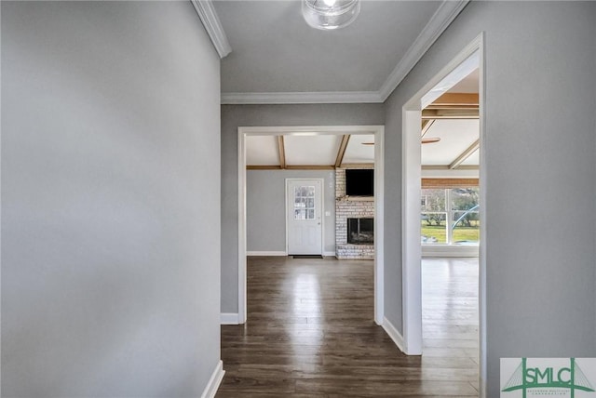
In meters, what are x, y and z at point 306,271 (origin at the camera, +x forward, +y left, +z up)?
(5.70, -0.18, -1.43)

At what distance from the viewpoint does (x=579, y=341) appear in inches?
44.3

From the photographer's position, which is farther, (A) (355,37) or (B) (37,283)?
(A) (355,37)

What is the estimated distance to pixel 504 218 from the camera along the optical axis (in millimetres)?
1346

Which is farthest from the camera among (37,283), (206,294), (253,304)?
(253,304)

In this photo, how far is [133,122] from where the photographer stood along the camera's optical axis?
104 centimetres

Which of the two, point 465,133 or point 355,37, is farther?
point 465,133

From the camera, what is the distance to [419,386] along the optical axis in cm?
208

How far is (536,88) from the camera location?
1205 mm

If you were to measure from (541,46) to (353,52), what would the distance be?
1.34 metres

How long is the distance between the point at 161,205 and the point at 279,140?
482 centimetres

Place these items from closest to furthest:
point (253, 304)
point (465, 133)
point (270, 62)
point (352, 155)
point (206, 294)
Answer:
point (206, 294) → point (270, 62) → point (253, 304) → point (465, 133) → point (352, 155)

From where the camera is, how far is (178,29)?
4.69 ft

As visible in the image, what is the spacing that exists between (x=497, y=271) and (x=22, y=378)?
1725mm

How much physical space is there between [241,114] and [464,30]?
2212 millimetres

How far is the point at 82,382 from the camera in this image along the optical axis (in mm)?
791

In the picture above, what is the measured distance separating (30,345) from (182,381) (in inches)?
39.9

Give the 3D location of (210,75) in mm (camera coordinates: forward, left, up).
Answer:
(1939, 587, 831)

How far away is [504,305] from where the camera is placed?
1.34 m

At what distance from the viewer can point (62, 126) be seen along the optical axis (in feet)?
2.34

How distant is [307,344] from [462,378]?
125 cm

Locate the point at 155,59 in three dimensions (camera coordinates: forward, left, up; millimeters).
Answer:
(1194, 593, 578)
